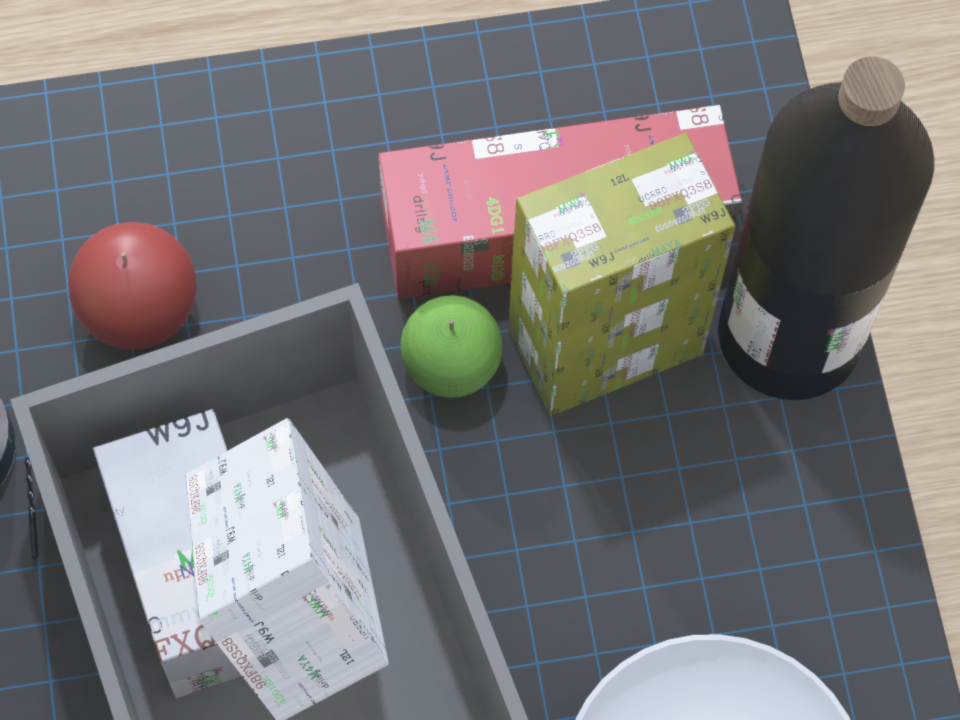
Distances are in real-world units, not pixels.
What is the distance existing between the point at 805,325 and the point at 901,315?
80.9 centimetres

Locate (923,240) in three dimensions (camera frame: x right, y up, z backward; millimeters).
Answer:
(396, 107, -2157)

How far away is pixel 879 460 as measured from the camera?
1433mm

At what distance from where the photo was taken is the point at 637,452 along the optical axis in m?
1.433

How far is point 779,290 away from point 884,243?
84 millimetres

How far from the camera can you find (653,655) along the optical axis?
4.426ft

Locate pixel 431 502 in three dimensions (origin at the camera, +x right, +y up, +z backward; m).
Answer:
(-0.026, -0.076, -1.293)

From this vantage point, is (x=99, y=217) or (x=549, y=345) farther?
(x=99, y=217)

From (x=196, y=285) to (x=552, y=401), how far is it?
0.222 m

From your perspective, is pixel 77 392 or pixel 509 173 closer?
pixel 77 392

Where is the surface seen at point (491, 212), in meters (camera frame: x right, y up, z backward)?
(0.007, 0.086, -1.415)

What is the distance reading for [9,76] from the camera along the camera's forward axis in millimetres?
2209

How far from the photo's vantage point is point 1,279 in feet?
4.825

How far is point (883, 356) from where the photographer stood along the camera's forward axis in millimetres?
2114

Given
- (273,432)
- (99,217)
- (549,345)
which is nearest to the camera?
(273,432)

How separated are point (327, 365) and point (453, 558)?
0.181m

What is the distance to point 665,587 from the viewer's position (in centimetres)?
140.2

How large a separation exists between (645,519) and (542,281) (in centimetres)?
18.4

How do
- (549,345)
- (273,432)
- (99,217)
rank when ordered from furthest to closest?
(99,217) → (549,345) → (273,432)

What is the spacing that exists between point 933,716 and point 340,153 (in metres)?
0.496

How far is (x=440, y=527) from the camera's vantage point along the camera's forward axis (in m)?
1.288

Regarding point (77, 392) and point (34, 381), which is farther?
point (34, 381)

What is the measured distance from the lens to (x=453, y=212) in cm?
141.4
